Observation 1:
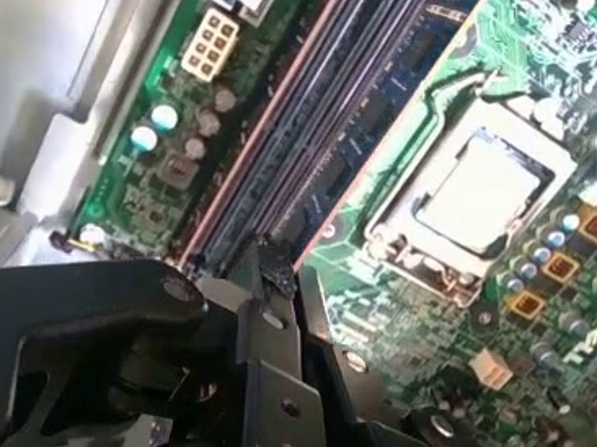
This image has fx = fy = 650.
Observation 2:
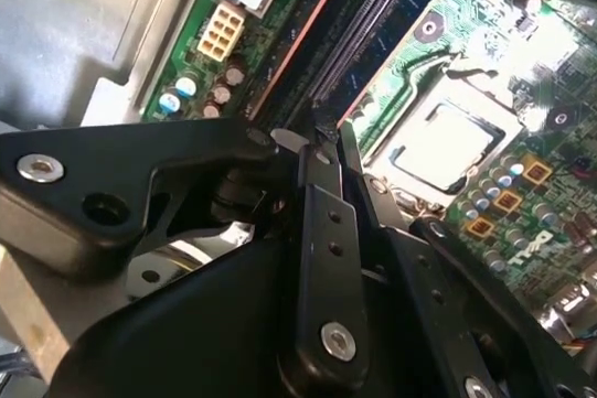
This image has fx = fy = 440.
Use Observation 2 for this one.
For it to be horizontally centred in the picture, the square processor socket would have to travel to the left.
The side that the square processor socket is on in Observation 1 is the right.
